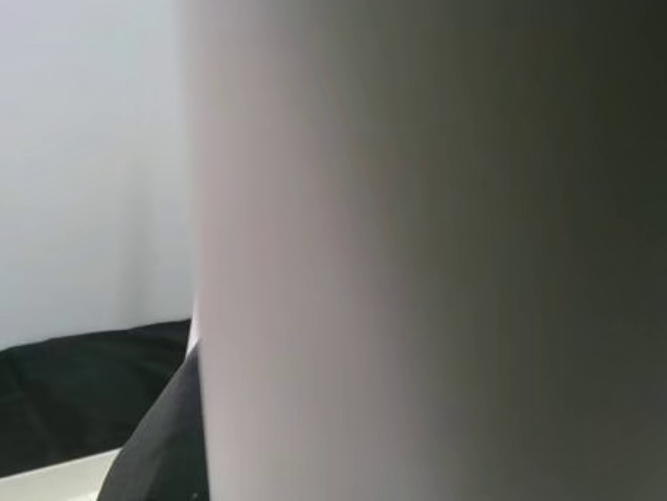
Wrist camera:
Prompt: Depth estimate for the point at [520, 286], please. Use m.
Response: 0.053 meters

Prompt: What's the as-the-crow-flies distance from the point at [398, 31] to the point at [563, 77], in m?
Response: 0.015 meters

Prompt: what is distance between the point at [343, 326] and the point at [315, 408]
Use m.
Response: 0.010 meters

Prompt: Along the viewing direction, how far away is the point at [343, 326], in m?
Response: 0.057 meters

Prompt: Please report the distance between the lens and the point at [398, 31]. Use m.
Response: 0.047 meters

